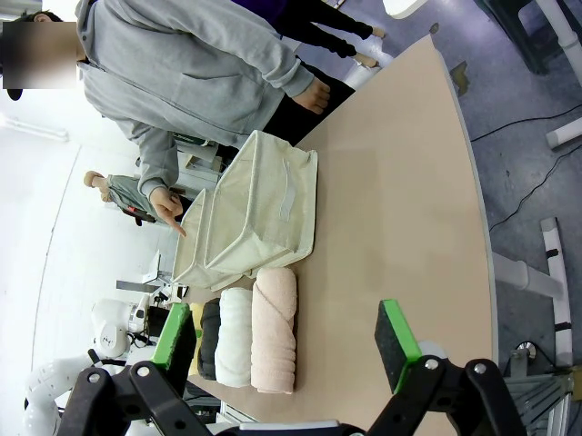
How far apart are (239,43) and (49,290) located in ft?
16.434

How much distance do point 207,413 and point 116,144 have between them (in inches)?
199.42

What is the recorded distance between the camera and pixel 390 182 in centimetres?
44.3

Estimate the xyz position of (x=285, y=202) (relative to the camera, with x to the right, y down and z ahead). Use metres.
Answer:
(-0.010, -0.039, 0.563)

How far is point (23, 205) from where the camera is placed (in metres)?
4.100

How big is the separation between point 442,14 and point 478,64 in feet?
1.760

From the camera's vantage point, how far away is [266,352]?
510 mm

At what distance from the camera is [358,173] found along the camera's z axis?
20.13 inches

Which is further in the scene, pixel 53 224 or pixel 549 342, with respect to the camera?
pixel 53 224

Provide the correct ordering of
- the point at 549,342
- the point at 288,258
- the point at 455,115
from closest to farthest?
the point at 455,115
the point at 288,258
the point at 549,342

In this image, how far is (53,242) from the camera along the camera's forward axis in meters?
4.226

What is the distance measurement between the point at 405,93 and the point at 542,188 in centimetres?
89.4

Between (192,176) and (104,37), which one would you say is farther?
(192,176)

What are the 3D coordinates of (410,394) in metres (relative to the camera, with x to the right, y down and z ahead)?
(0.034, 0.049, 0.081)

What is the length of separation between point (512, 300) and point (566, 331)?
0.845 ft

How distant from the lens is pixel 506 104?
1.118m

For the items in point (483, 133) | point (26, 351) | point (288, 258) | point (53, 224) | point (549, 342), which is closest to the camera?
point (288, 258)

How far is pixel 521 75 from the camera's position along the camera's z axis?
1057 millimetres

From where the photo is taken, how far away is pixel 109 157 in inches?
214.39

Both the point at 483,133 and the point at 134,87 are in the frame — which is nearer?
the point at 134,87

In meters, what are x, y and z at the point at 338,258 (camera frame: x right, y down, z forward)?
(0.072, 0.052, 0.505)

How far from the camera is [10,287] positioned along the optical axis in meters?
3.487

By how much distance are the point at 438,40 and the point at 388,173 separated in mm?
1604
